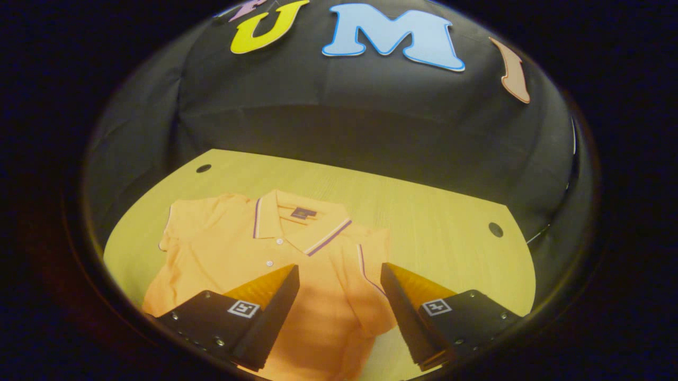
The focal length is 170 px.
[request] What distance is the spot at (374,303) from the camera at?
A) 15.5 centimetres B) 10.0 centimetres C) 6.4 centimetres
[reply] A)
[request] Report the depth difference of the spot at (284,159) with respect to the striped collar seen at (296,222).
A) 19.8 centimetres B) 37.7 centimetres
[reply] A)
[request] how much further back is the spot at (197,168) compared to the spot at (468,221)
A) 19.5 centimetres B) 9.7 centimetres
[reply] B)
[request] The spot at (464,219) is less than 70 centimetres from camera, true?
A) No B) Yes
[reply] B)
[request] What's the z-distance of the spot at (337,108) from the camera?
A) 35.8 centimetres B) 18.2 centimetres
[reply] A)
[request] I want to know how far the striped collar seen at (296,222) is from the spot at (197,168).
A) 70.7 centimetres B) 26.3 centimetres C) 116.1 centimetres D) 43.1 centimetres
[reply] D)
[request] From the camera, how far is the spot at (209,136)?
A) 47.5 centimetres B) 76.0 centimetres C) 121.7 centimetres
[reply] A)
